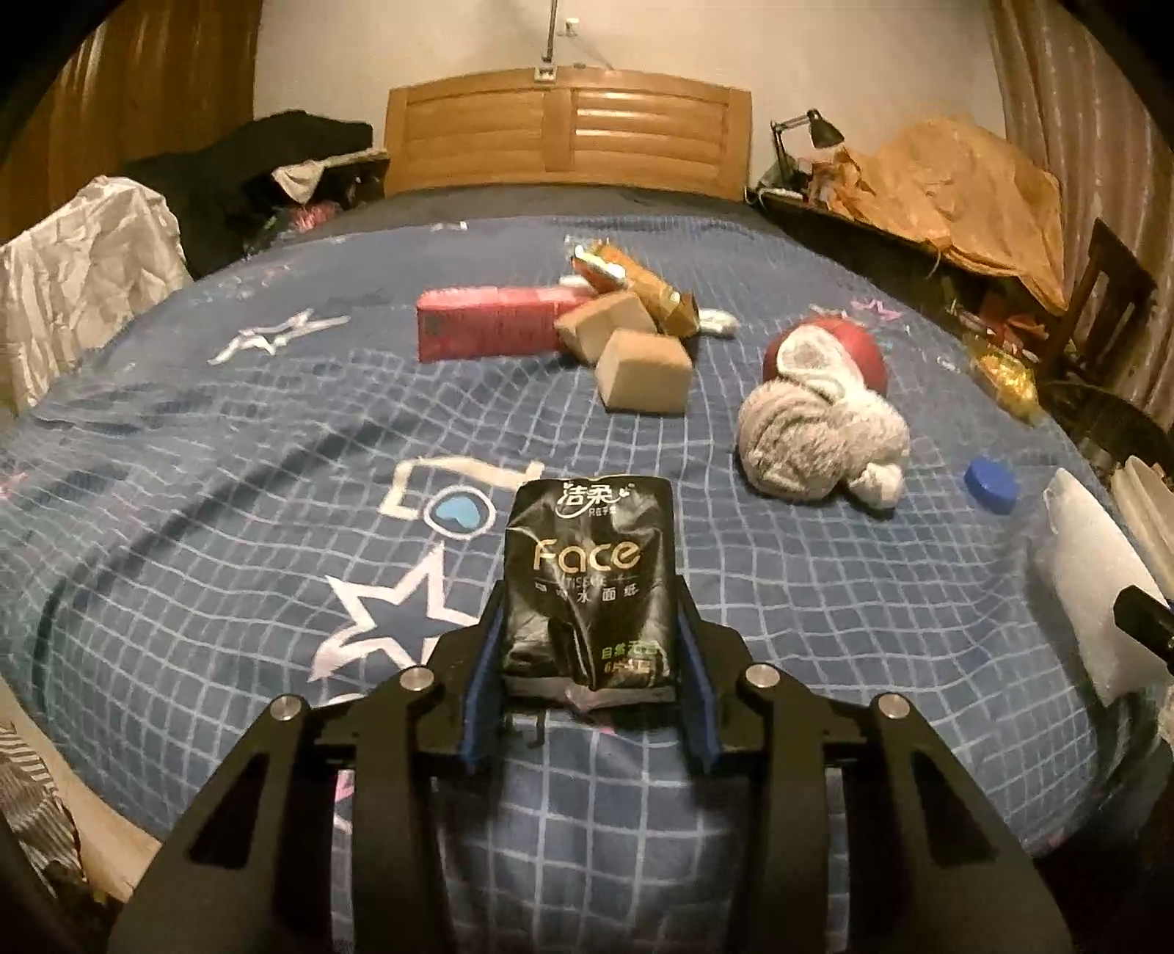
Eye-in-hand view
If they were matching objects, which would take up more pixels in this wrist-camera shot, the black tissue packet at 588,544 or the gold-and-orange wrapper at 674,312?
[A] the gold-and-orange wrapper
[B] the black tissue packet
[B]
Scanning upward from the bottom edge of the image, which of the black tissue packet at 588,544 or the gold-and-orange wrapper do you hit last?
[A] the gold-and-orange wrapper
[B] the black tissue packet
[A]
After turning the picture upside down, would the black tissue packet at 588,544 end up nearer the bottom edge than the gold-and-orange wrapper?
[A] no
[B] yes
[A]
